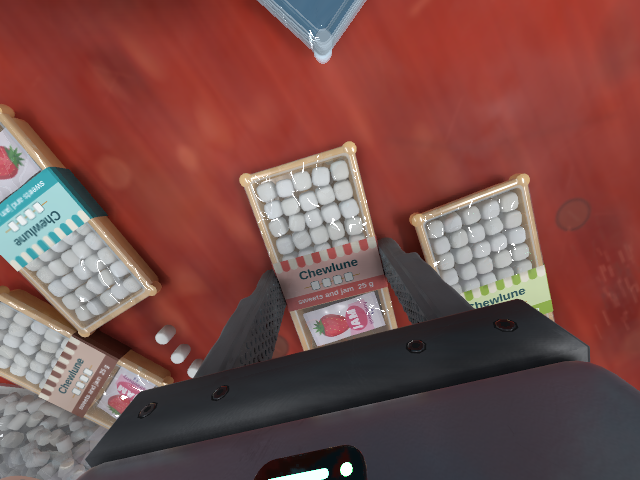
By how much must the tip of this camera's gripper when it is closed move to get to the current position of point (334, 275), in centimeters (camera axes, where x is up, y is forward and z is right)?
(-0.2, -1.2, 0.2)

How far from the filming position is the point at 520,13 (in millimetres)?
145

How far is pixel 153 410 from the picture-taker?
69 mm

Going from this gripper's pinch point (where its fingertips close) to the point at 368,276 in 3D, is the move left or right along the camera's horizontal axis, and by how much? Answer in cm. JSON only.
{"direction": "right", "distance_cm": 2.4}

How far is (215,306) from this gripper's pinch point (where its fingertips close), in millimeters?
91

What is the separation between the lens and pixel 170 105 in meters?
0.160

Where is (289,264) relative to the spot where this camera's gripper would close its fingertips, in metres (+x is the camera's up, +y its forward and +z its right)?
(0.005, -0.014, -0.027)

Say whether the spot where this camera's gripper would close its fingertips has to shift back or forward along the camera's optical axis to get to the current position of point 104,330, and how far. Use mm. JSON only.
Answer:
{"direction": "forward", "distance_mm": 21}

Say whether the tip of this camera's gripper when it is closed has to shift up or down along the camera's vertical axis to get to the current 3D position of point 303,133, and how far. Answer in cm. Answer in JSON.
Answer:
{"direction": "up", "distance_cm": 8.6}

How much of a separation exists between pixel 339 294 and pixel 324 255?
29mm

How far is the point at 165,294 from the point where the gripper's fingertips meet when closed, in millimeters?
123

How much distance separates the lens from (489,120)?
0.527 feet

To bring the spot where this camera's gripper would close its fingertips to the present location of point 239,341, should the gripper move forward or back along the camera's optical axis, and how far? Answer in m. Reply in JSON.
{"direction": "back", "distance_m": 0.075}

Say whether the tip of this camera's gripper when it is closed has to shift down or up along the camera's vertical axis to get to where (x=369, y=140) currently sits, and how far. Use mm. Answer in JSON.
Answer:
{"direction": "up", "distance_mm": 82}

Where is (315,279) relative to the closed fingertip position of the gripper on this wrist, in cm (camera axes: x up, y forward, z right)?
(-0.5, -1.1, -1.0)

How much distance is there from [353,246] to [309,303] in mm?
49

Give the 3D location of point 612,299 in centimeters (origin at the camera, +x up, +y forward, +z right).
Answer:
(-4.3, 19.2, 21.2)

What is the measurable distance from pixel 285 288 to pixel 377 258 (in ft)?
0.207

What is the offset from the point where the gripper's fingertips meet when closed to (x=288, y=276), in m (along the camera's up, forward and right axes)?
(-0.003, -0.012, -0.028)

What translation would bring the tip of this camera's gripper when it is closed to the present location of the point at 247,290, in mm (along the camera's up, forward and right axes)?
(-16, 10, -60)
